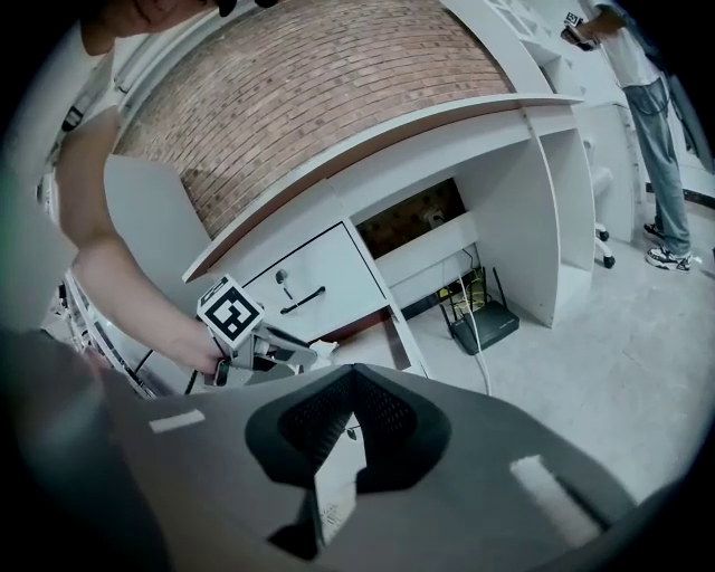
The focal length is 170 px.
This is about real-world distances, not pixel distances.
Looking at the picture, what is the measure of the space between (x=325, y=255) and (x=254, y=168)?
775 mm

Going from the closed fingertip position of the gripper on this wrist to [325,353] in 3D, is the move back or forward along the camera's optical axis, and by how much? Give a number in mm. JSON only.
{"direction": "forward", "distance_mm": 184}

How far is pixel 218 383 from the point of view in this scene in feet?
0.598

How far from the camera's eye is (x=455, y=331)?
659 millimetres

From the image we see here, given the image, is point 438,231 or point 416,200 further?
point 416,200

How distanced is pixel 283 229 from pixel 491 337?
0.762 m

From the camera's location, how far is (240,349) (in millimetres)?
191

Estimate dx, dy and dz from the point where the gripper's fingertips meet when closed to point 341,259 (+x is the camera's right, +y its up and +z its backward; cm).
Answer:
(-2.3, 9.8, -20.1)

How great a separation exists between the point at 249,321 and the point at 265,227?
0.171m

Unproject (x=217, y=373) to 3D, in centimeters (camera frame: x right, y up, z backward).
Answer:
(-20.5, -13.2, -18.7)

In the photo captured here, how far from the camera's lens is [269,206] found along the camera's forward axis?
228 mm

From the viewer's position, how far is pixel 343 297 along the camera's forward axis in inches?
13.29

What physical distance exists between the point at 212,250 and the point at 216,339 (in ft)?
0.482

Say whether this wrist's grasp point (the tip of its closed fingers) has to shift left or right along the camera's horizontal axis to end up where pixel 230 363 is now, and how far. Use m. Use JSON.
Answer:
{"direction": "left", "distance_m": 0.169}

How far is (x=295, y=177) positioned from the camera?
19.5 cm

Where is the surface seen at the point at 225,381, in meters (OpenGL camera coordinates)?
(-0.190, -0.140, -0.184)

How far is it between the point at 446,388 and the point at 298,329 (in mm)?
349

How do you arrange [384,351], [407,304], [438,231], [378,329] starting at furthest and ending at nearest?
[407,304] > [438,231] > [378,329] > [384,351]

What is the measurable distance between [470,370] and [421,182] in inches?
30.21

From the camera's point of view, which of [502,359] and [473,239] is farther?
[473,239]

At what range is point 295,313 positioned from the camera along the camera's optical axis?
348 millimetres

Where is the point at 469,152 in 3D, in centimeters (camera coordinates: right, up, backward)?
(21.6, 25.3, -23.9)

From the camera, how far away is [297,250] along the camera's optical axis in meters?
0.296

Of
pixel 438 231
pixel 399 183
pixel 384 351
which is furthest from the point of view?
pixel 438 231

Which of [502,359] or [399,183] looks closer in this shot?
[399,183]

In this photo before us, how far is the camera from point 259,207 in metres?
0.207

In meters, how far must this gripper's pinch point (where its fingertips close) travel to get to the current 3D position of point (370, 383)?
0.026
